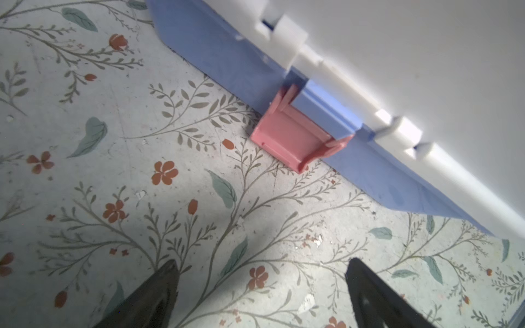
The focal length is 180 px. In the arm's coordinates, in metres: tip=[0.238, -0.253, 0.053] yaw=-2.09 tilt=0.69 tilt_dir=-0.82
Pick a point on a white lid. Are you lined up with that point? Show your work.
White lid: pixel (426, 56)
Going straight down, the gripper lands at: (247, 250)
Offset right in the picture ≈ 0.038 m
Offset up in the picture ≈ 0.073 m
Picture right, in the arm's axes = (cos(yaw), sin(yaw)) = (cos(-2.09), sin(-2.09)) = (-0.496, -0.868)
Picture up, in the arm's axes = (-sin(yaw), cos(yaw)) = (0.868, -0.496)
Move = offset right × picture right + offset up × picture up = 0.038 × (-0.496, -0.868) + 0.073 × (0.868, -0.496) = (0.045, -0.069) m
New position = tip + move = (0.238, -0.253) + (0.045, -0.069) = (0.283, -0.322) m
Distance to move = √(0.045² + (-0.069)²) = 0.082 m
Lined up (within 0.02 m)? 0.082 ≥ 0.02, so no
